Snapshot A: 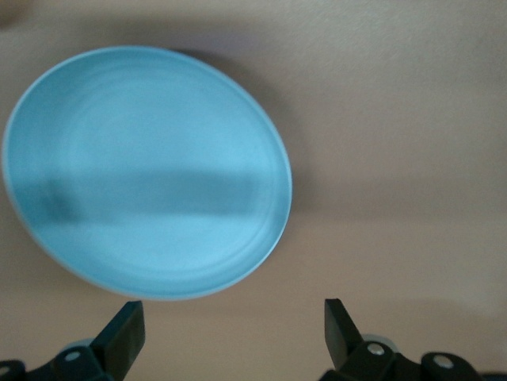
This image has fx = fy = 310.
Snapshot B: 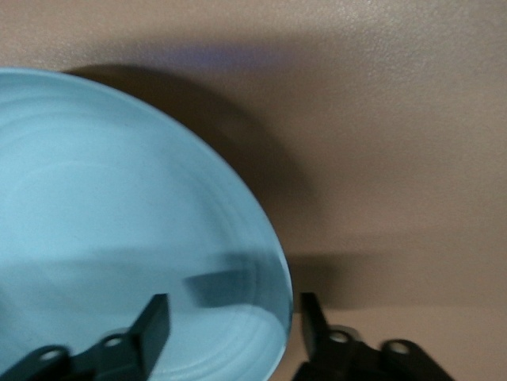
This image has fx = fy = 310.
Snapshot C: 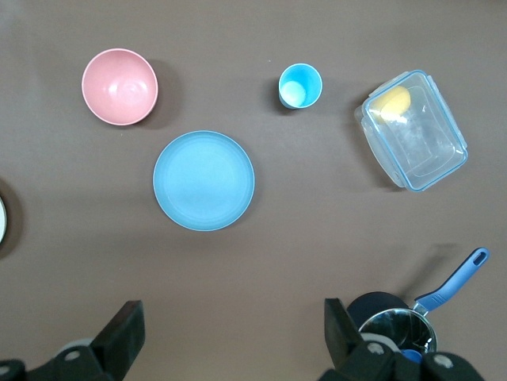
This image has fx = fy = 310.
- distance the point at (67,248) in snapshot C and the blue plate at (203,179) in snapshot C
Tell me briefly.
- Straight line: 12.6 inches.
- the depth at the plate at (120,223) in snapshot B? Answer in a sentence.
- That's 6.0 inches.
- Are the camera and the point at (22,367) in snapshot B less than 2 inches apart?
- nope
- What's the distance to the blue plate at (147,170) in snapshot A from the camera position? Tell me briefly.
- Maybe 9.4 inches.
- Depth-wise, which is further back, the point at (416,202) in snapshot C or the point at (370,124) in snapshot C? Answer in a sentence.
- The point at (416,202) in snapshot C lies farther out.
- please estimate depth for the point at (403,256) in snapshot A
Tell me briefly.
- Close to 11.2 inches.
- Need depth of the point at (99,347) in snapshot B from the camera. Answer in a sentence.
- It's 4.2 inches away.
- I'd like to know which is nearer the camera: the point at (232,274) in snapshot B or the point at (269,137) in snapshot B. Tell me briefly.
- The point at (269,137) in snapshot B, it seems.
